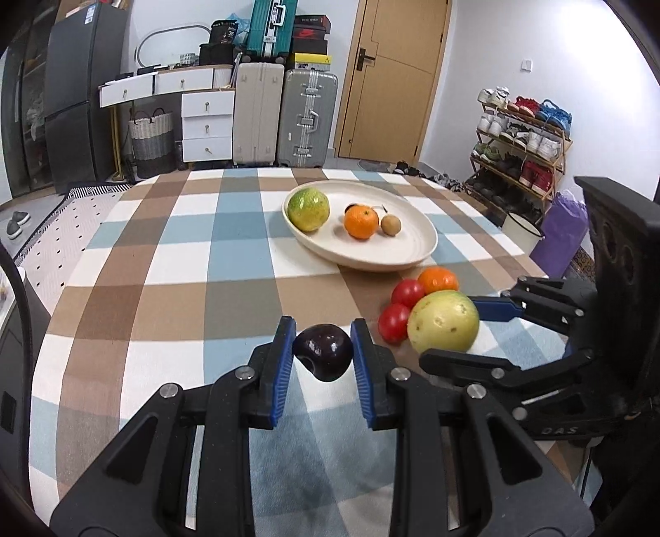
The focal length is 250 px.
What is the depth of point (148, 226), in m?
0.27
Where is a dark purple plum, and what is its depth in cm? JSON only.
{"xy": [324, 350], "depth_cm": 10.5}
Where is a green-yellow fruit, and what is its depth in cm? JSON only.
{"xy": [308, 209], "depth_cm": 26.7}
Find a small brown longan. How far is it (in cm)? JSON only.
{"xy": [390, 225], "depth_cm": 31.2}
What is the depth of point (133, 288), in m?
0.19
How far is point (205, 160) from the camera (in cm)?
151.1
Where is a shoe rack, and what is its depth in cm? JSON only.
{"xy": [519, 140], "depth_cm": 104.4}
